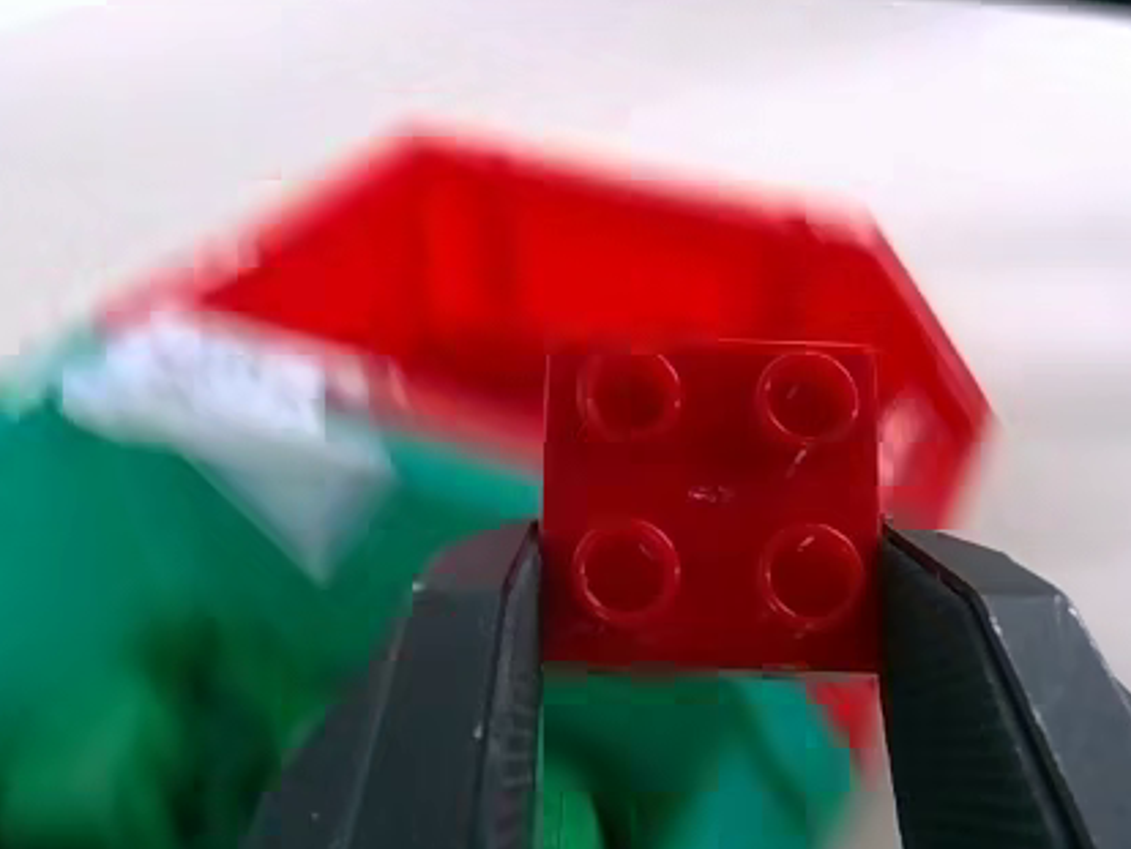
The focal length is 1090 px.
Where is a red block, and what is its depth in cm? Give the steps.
Position in the image: (714, 506)
Edges: (545, 505), (878, 505)
Size in pixels = 878 - 545 = 333 px
Actual size ≈ 2.9 cm
Depth = focal length · actual size / size in pixels = 1090 · 2.9 / 333 = 9.5 cm
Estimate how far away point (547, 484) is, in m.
0.097
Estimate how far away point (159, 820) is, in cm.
20.7
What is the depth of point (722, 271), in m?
0.287
